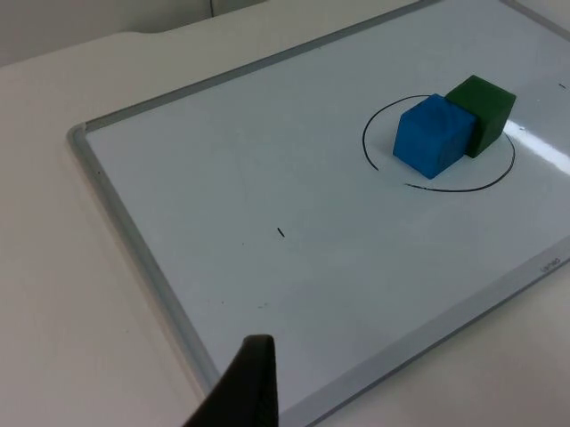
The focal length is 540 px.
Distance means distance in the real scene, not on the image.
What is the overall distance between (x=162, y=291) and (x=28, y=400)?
12.1cm

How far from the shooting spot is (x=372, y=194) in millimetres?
512

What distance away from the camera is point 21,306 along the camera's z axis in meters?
0.439

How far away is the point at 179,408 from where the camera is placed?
0.384 m

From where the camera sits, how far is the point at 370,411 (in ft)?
1.258

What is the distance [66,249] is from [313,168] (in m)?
0.236

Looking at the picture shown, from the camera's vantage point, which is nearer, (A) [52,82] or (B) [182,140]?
(B) [182,140]

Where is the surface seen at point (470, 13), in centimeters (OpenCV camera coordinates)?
(23.6, -27.2, 71.4)

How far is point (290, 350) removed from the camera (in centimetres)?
41.1

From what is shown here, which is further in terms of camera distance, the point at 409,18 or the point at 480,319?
the point at 409,18

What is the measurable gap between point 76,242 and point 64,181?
0.261ft

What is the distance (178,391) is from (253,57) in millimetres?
420

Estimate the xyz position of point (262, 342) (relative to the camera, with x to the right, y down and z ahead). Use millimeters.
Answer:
(-5, 25, 115)

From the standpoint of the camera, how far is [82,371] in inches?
15.87

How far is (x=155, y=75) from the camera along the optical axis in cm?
63.9

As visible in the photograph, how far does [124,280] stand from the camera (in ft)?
1.490

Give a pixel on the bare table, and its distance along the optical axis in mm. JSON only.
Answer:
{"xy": [53, 268], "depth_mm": 463}

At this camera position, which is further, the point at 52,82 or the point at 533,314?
the point at 52,82
